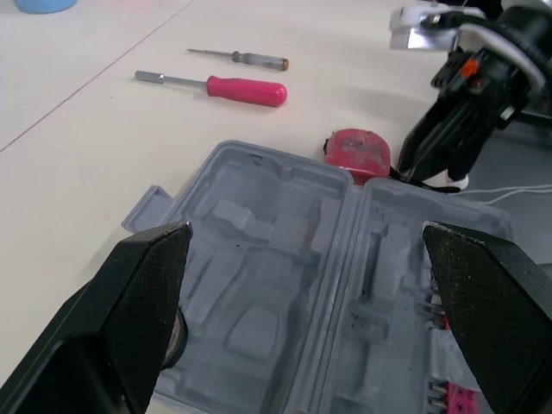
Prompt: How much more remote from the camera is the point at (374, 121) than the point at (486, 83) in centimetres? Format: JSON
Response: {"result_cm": 13.2}

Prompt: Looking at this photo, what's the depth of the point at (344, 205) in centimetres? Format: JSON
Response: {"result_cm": 25.3}

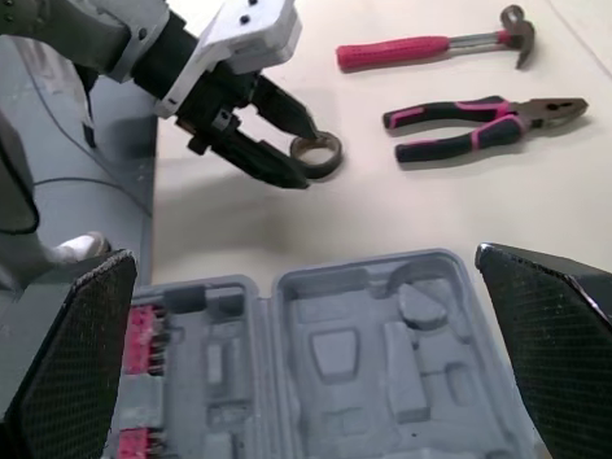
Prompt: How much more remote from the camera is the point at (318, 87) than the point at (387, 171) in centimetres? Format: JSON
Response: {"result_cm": 6.7}

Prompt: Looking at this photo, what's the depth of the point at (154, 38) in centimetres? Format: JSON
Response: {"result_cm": 30.1}

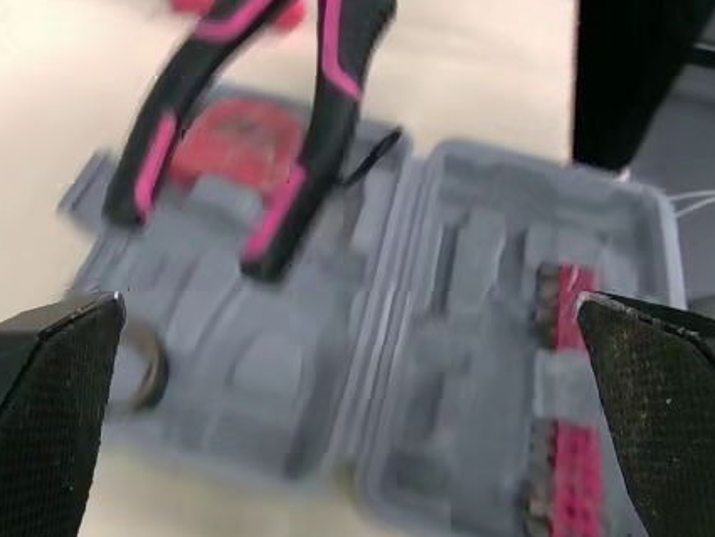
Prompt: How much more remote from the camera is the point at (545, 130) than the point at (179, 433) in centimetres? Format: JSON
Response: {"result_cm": 14.7}

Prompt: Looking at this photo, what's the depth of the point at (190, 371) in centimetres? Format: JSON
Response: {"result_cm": 25.3}

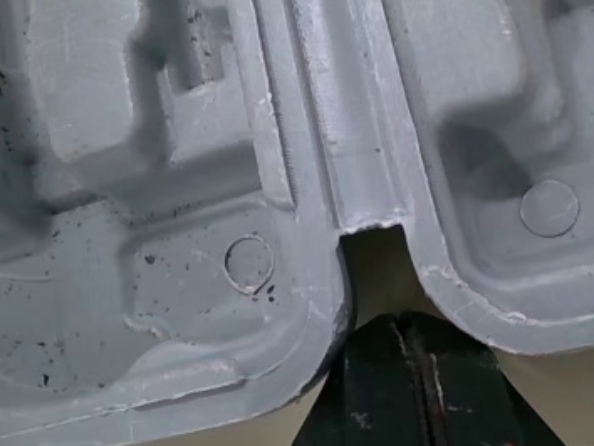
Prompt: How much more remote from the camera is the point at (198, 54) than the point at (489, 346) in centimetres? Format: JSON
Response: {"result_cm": 2.3}

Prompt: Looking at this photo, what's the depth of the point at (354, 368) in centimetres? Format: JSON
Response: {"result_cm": 7.7}

